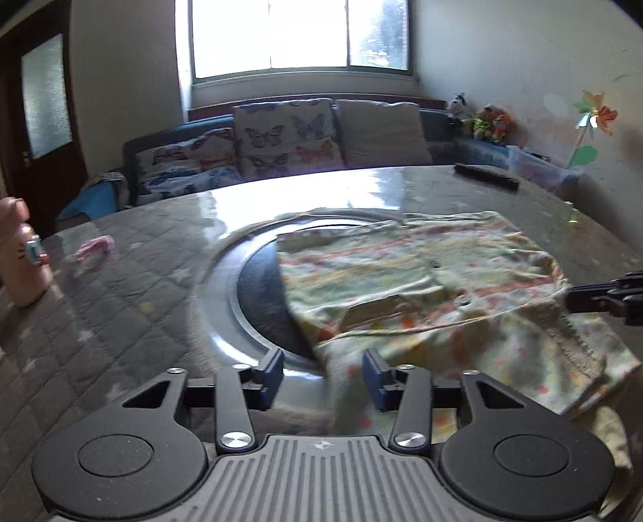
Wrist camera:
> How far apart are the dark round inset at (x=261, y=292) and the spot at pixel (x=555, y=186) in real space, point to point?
164.9 cm
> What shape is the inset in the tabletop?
Round
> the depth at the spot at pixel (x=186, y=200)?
51.0 cm
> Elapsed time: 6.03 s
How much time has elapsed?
6.03 s
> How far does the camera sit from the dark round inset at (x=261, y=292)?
29.5 cm
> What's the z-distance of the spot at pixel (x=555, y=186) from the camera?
117.9 cm
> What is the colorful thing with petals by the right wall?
It looks like a toy pinwheel.
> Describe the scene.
A black gripper is held over a table with a patterned garment lying across a round inset. A pink bottle stands on the left. Behind the table is a sofa with cushions under a bright window, with some toys to the right.
